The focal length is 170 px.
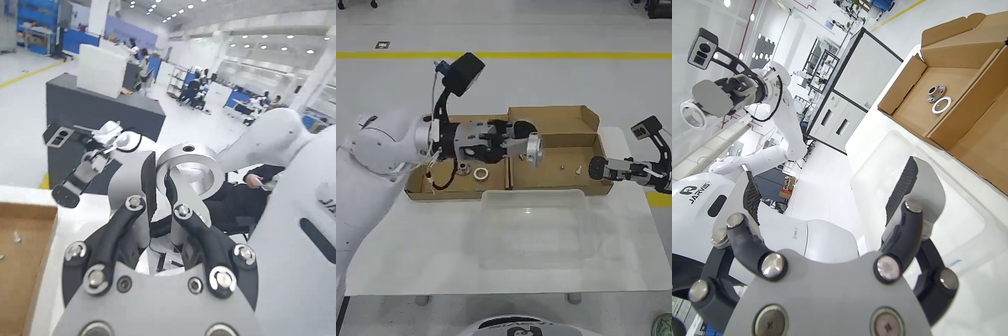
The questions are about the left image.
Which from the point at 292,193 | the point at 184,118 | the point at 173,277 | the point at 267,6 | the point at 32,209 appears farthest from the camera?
the point at 267,6

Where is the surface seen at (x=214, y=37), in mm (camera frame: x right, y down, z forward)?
(1783, -4961, 6227)

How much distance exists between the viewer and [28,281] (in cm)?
37.2

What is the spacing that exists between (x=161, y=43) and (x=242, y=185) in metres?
7.373

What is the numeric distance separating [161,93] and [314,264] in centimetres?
612.7

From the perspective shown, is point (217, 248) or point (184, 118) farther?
point (184, 118)

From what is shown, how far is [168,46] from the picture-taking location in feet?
21.151

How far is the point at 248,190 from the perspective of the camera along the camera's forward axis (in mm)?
1185

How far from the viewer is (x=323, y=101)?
5.171 meters

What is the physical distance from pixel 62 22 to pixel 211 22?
5.238 m

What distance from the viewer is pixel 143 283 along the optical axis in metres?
0.060

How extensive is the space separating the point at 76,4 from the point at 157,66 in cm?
350.3

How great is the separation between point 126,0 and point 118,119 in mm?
7654

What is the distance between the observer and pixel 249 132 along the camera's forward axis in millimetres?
433

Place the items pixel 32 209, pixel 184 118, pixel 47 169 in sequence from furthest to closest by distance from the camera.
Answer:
pixel 184 118 → pixel 47 169 → pixel 32 209

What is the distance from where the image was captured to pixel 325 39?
181.44 inches

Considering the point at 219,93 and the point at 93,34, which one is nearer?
the point at 93,34

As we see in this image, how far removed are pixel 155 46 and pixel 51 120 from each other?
23.012 feet

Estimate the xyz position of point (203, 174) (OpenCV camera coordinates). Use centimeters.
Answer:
(3.1, 0.6, 14.9)

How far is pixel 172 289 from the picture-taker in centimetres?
5.9

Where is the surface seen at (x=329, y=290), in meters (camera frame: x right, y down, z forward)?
(0.219, 0.165, 0.210)

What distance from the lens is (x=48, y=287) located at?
0.382 meters

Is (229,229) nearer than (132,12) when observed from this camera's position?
Yes
